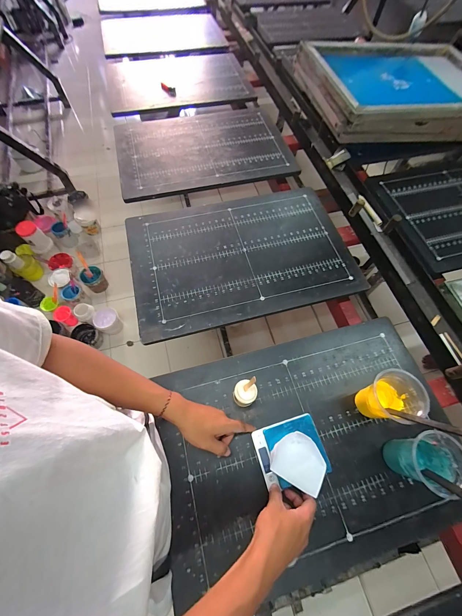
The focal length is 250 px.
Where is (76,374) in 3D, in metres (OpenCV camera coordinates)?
(-0.222, 0.096, 0.361)

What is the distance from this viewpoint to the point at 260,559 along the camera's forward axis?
0.33 m

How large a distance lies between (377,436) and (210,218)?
0.67 metres

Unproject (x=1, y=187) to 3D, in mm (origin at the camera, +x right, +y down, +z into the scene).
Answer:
(-1355, -711, 1486)

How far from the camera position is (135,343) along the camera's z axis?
139.0cm

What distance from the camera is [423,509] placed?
1.497 ft

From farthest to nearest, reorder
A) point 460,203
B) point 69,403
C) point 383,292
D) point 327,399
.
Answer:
1. point 383,292
2. point 460,203
3. point 327,399
4. point 69,403

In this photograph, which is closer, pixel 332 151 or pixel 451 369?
pixel 451 369

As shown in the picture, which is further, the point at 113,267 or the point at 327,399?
the point at 113,267

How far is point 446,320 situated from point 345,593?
105.0 centimetres

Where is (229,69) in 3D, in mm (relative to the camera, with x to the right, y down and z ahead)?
(-5, -970, 1021)

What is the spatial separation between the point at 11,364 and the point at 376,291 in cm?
159.8

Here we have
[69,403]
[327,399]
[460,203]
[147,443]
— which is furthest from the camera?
[460,203]

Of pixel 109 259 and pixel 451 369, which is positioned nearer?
pixel 451 369

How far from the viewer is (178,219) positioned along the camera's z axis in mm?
734

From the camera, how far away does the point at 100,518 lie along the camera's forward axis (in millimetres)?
261

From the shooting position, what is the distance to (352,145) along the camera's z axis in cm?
81.9

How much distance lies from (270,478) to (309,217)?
664mm

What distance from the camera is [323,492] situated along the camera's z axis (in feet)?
1.52

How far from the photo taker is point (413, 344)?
55.63 inches

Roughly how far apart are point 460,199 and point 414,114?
0.29 m

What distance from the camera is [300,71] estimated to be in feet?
2.87

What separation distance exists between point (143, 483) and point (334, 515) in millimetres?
359
